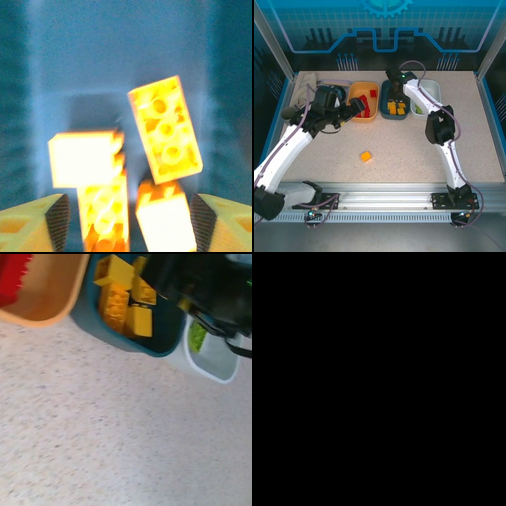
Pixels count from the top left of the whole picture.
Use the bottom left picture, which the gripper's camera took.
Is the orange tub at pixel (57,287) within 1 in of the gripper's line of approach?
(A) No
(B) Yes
(A)

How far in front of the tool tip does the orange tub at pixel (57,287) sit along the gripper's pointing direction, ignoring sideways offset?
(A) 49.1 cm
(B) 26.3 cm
(B)

